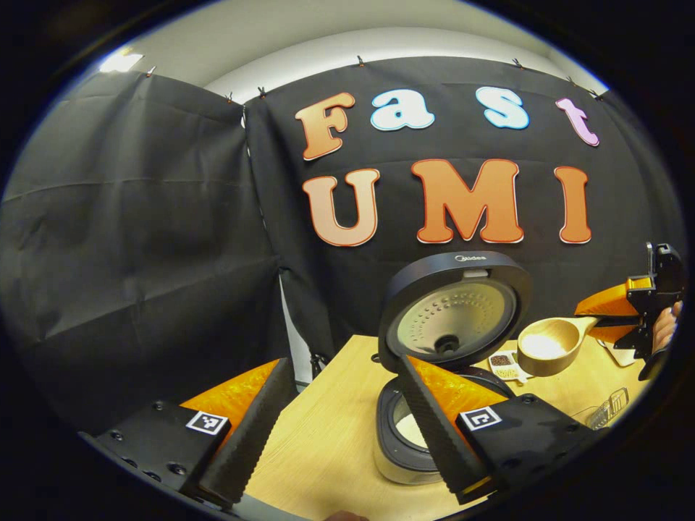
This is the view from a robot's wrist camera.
shallower of the raised lid located at <456, 307> and pixel <317, 329> ... the raised lid located at <456, 307>
shallower of pixel <248, 273> and pixel <391, 311> ... pixel <391, 311>
shallower of pixel <478, 344> and pixel <501, 289> ... pixel <501, 289>
shallower of pixel <291, 233> and pixel <323, 412> ... pixel <323, 412>
distance pixel <248, 273> to pixel <501, 289> ... 0.874m
pixel <323, 412> distance from the raised lid located at <456, 307> ... 0.394m
est. distance pixel <317, 329> to pixel <478, 344> ... 0.937m
